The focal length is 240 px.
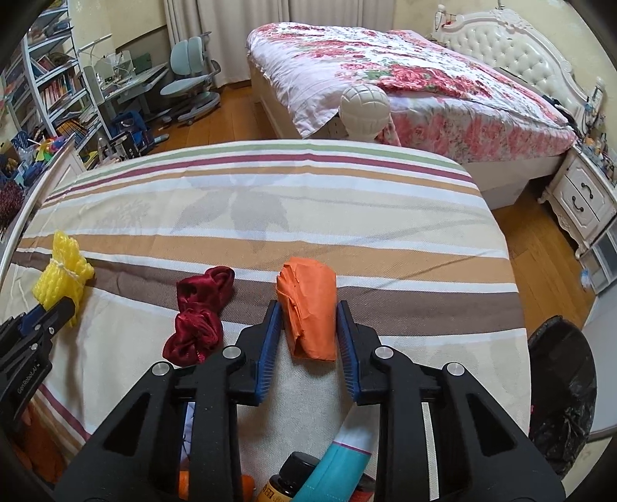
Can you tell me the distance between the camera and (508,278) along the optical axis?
143mm

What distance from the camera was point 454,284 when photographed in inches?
5.62

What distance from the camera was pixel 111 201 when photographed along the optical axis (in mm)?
211

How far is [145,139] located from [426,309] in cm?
201.1

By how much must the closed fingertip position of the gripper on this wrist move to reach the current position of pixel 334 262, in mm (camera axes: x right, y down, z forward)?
(15, -28, 26)

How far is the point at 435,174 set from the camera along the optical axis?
211 mm

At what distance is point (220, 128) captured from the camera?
1.55m

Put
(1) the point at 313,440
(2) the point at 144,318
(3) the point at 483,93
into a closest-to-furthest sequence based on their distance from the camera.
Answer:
1. (1) the point at 313,440
2. (2) the point at 144,318
3. (3) the point at 483,93

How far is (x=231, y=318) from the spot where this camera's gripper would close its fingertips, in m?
0.05

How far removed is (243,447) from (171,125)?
241.8 cm

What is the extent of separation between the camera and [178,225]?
18.0 cm

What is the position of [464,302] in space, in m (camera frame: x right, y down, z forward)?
(0.107, 0.036, 0.135)

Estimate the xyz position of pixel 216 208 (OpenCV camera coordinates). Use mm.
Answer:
(-79, -35, 189)

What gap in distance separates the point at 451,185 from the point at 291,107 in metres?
0.38

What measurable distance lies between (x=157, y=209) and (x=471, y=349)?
282 mm

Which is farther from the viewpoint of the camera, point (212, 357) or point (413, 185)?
point (413, 185)

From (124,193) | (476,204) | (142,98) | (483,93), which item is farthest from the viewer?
(142,98)

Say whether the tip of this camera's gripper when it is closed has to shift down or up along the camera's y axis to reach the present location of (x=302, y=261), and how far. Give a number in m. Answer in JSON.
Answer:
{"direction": "up", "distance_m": 0.030}

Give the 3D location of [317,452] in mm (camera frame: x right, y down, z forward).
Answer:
(4, 106, 91)

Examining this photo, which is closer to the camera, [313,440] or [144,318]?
[313,440]

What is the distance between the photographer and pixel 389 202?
0.612 feet

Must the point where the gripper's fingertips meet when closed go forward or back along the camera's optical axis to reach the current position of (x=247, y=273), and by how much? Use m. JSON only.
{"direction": "forward", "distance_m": 0.024}

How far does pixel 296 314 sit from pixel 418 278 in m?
0.09

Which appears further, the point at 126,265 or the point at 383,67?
the point at 383,67

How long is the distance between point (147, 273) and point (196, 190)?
9.3cm

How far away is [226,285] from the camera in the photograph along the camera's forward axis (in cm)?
13.7

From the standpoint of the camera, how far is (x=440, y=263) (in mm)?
153
